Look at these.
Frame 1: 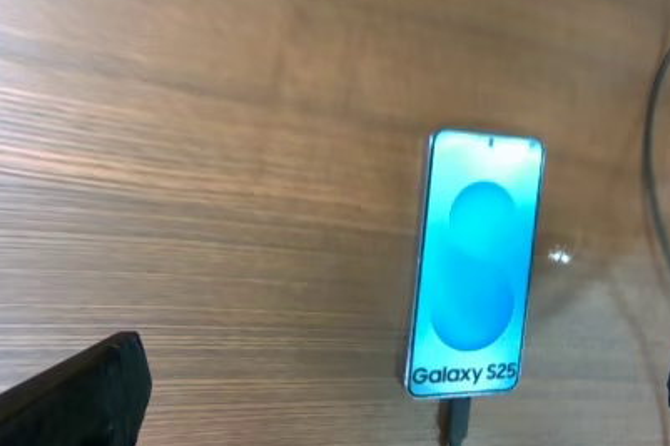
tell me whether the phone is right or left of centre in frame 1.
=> right
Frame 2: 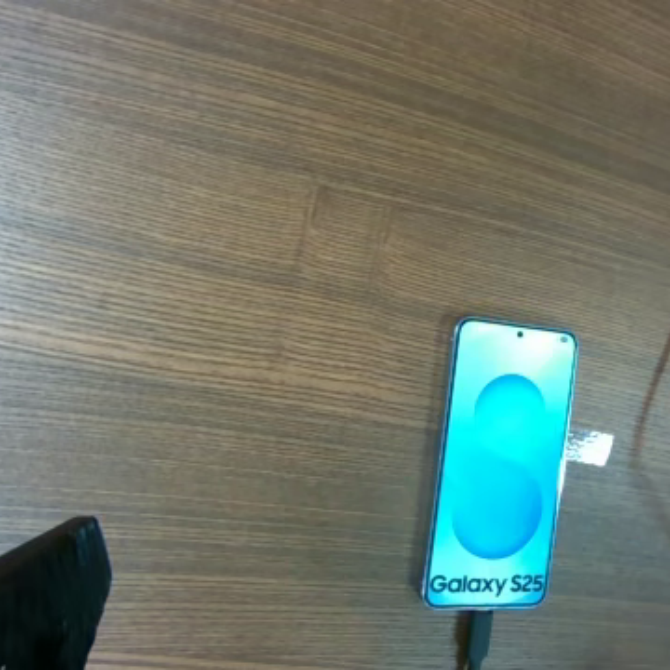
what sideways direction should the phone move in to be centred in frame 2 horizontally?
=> left
